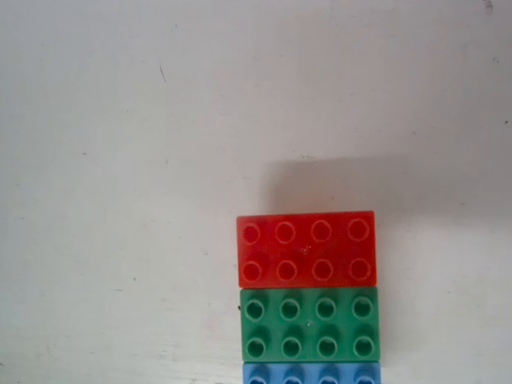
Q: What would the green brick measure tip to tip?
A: 6.1 centimeters
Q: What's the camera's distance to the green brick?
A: 14.8 centimeters
